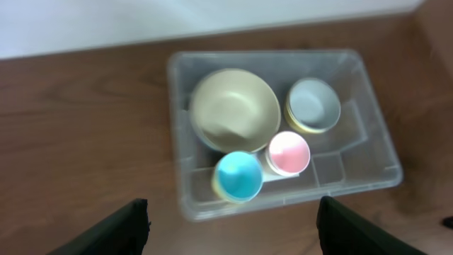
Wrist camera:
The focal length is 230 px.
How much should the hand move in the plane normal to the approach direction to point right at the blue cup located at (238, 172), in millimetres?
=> right: 17 mm, down: 164 mm
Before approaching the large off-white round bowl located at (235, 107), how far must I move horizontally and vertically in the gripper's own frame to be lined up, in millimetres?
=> right: 16 mm, down: 111 mm
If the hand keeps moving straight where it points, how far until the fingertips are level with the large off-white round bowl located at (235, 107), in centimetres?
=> 40.4 cm
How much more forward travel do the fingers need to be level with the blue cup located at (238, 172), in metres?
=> 0.242 m
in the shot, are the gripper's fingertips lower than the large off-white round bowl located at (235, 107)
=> yes
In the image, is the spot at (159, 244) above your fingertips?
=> no
